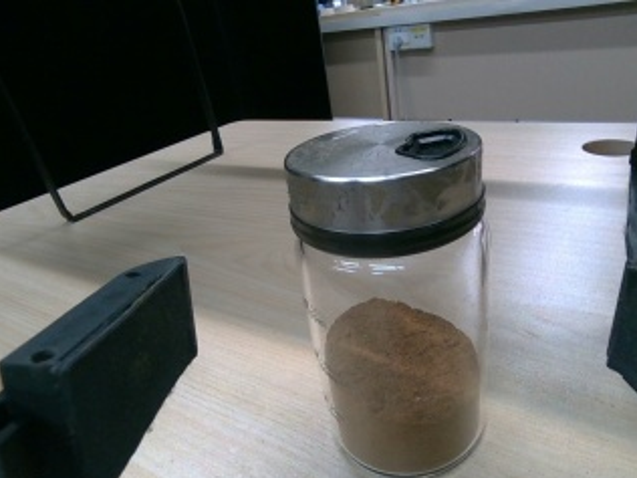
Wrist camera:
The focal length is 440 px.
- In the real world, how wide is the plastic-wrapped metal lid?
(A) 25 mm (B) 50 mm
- (B) 50 mm
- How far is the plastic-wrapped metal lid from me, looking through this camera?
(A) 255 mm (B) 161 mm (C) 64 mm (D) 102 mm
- (D) 102 mm
